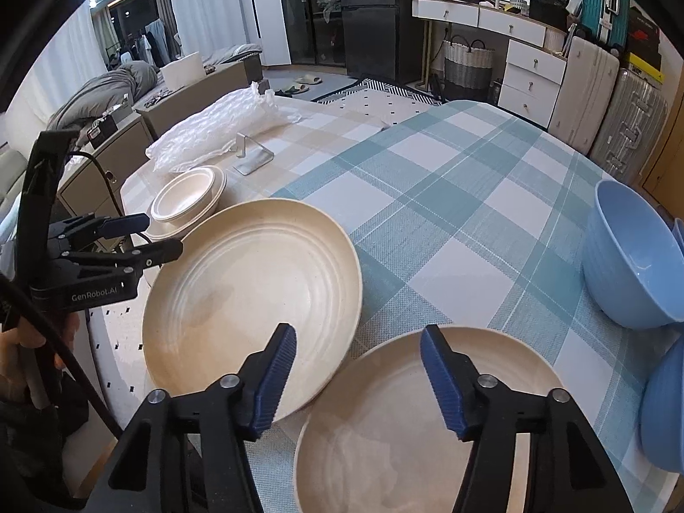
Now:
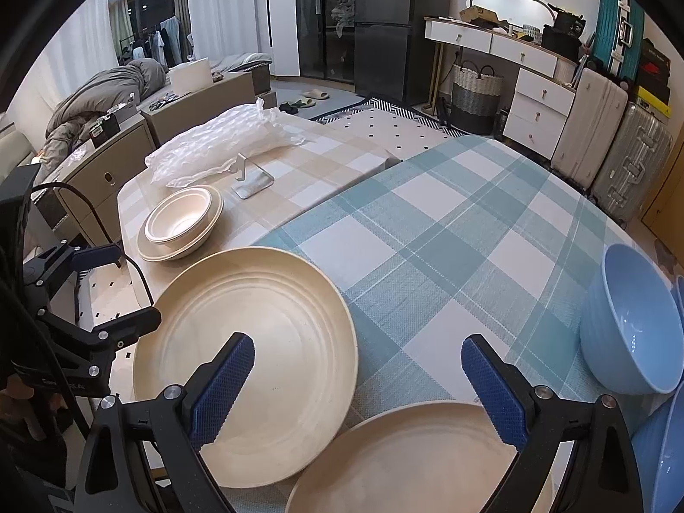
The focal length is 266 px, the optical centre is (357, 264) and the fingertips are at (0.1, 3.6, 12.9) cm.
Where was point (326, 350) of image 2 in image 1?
[332, 287]
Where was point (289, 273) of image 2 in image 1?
[295, 220]
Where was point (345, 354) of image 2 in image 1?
[350, 288]
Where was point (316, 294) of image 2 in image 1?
[321, 236]
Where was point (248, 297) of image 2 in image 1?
[257, 246]
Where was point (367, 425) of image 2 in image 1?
[372, 355]
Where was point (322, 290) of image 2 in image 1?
[327, 232]
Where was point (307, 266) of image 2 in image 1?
[313, 211]
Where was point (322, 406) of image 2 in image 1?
[328, 338]
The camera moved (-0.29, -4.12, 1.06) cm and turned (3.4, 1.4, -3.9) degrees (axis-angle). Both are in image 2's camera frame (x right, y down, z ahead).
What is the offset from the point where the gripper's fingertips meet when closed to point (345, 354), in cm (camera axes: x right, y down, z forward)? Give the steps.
Same point in image 1: (350, 288)
Lens distortion: too large to triangulate
Depth by eye ≈ 18.8 cm
Right of the camera ≈ -0.9 cm
Down from the camera ≈ 6.6 cm
Offset = (right, down, depth) − fingertips = (-0.9, 6.6, 18.8) − (0.1, 3.6, 12.9) = (-1.0, 3.0, 5.9) cm
If I closed now, would that point be between the fingertips? no
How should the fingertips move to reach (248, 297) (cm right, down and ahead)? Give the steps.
Same point in image 1: (257, 246)
Lens distortion: too large to triangulate
Depth by eye ≈ 24.4 cm
Right of the camera ≈ -10.7 cm
Down from the camera ≈ 3.2 cm
Offset = (right, down, depth) − fingertips = (-10.7, 3.2, 24.4) − (0.1, 3.6, 12.9) = (-10.8, -0.4, 11.5) cm
If I closed now, would that point be between the fingertips? no
